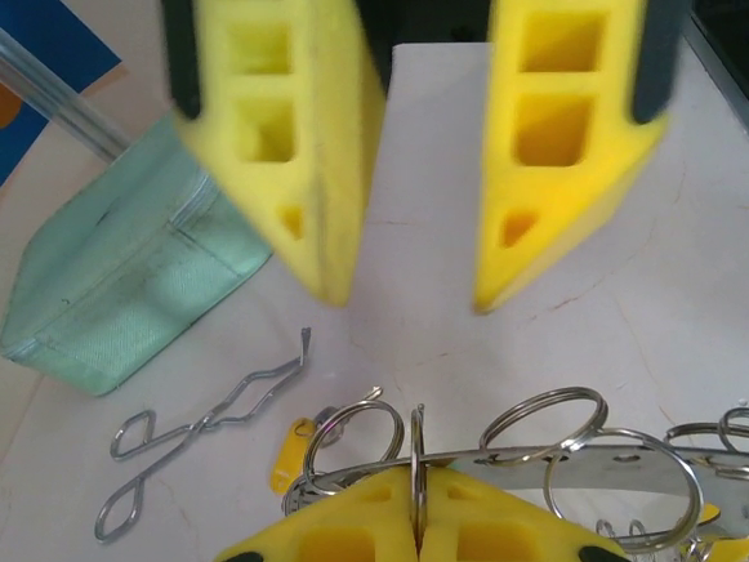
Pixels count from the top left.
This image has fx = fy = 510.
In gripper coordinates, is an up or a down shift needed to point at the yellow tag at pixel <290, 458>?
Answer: Down.
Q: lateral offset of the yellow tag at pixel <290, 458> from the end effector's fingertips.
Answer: Left by 8.1 centimeters.
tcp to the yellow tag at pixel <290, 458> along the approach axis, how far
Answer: 17.8 centimeters.
